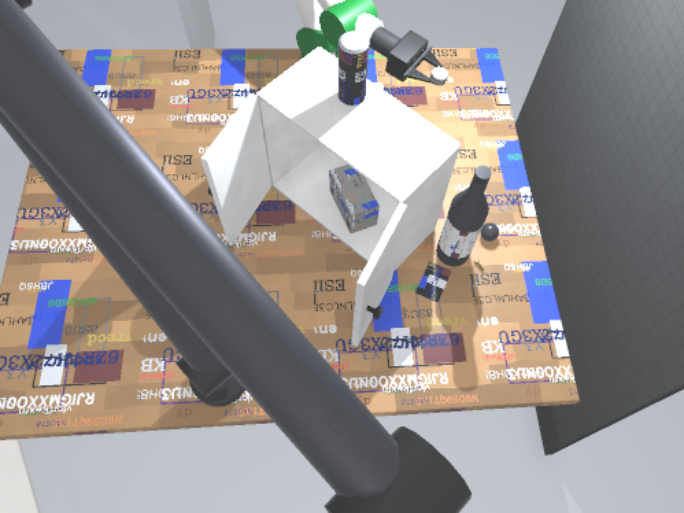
1. Give me the depth of point (151, 464). Answer in feet.
5.7
2. Quick one: depth of the box seen at (352, 198), in feet?
4.1
3. Which sits in front relative to the camera, the card seen at (433, 281) or the can seen at (352, 67)?
can
4. does point (333, 498) exceed 3 ft in distance from the camera
no
5. Depth to point (440, 509), please. Answer in feet.
1.5
6. What depth does the camera see the bottle seen at (465, 220) at, in feet?
3.7
7. Between the box seen at (352, 198) and point (233, 382), what's the distance, in feet?
1.5
8. Give me the range from the camera to point (590, 228). Answer in feet.
4.6
